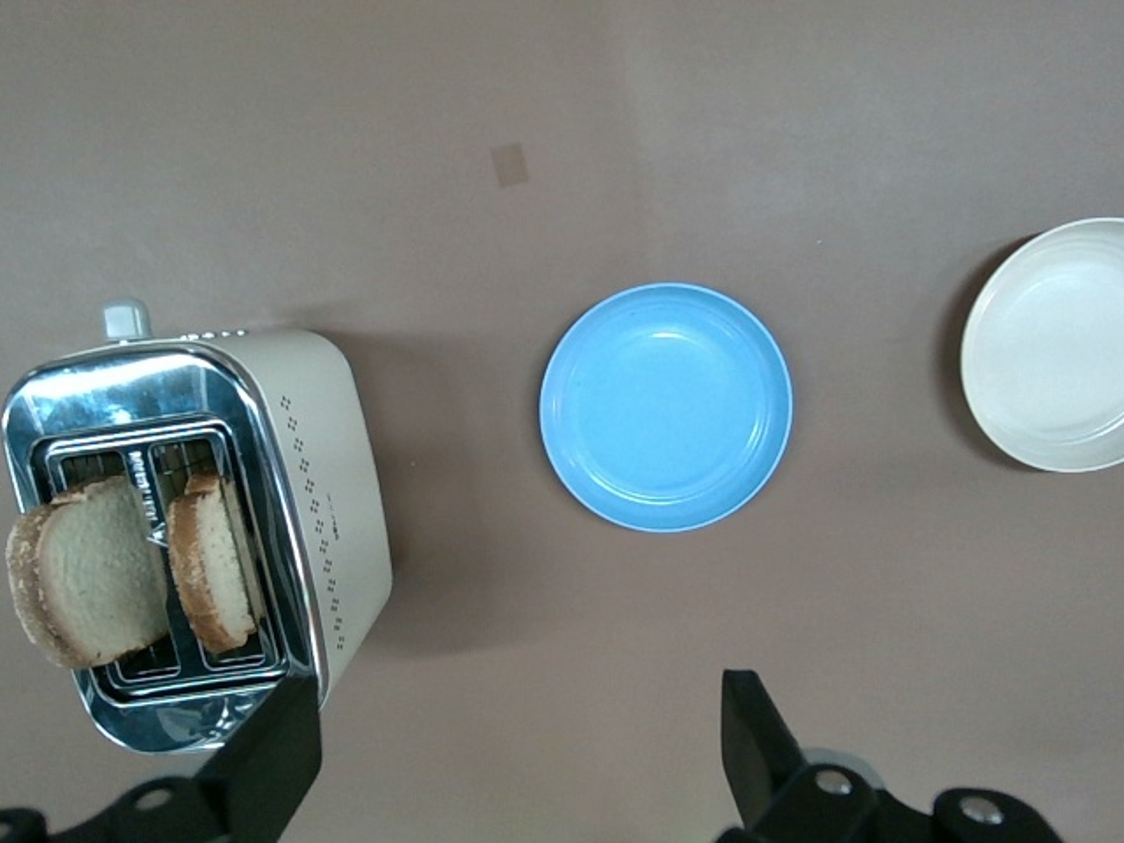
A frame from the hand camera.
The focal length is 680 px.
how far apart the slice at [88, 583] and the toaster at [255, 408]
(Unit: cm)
About 13.3 centimeters
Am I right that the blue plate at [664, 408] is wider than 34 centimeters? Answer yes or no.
No
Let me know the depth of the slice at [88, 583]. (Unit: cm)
About 37.2 centimeters
